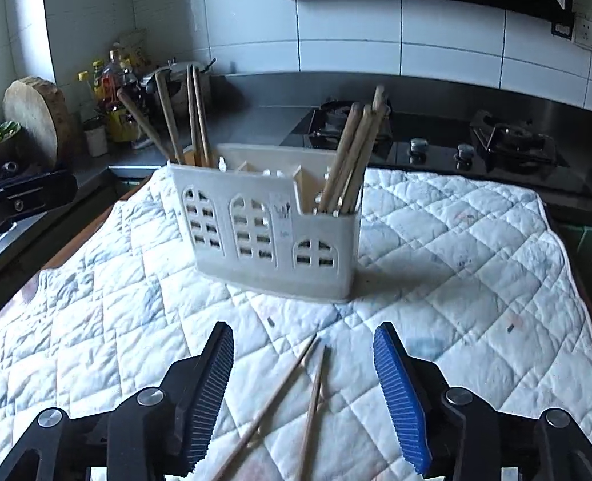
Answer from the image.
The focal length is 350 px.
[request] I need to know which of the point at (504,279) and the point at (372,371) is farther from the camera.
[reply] The point at (504,279).
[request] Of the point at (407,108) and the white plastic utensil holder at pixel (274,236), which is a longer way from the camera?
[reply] The point at (407,108).
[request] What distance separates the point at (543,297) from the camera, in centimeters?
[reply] 33.3 cm.
